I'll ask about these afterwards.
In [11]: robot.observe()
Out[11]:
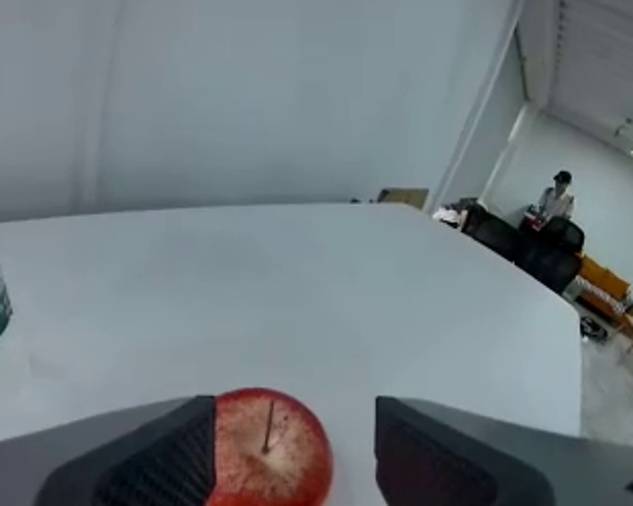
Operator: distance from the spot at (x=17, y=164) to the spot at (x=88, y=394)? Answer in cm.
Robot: About 35.1 centimeters apart.
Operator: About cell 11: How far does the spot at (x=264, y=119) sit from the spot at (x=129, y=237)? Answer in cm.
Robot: 38.7 centimeters or so.
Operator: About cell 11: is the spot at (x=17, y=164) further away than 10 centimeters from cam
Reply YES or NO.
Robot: YES
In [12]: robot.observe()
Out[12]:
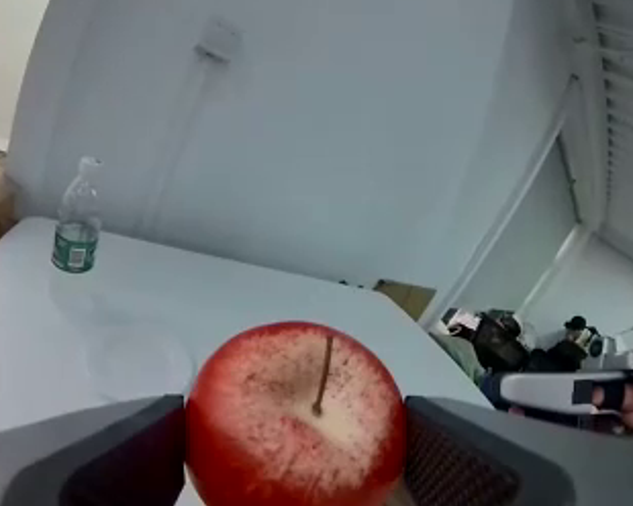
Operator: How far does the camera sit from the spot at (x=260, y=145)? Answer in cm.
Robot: Looks like 79.3 centimeters.
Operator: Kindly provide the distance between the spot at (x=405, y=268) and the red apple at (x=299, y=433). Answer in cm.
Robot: Estimated: 150.2 centimeters.
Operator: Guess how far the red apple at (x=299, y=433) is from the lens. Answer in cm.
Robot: It's 7.4 centimeters away.
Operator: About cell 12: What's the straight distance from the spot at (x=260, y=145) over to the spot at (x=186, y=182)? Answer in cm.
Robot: Best guess: 21.7 centimeters.
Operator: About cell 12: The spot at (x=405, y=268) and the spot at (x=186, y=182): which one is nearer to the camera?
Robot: The spot at (x=186, y=182) is closer.
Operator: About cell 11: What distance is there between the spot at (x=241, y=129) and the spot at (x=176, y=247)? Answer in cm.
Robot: My estimate is 32.4 centimeters.
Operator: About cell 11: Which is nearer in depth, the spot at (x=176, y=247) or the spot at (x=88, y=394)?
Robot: The spot at (x=88, y=394), by the look of it.
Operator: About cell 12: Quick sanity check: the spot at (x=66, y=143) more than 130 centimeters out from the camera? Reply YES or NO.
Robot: NO
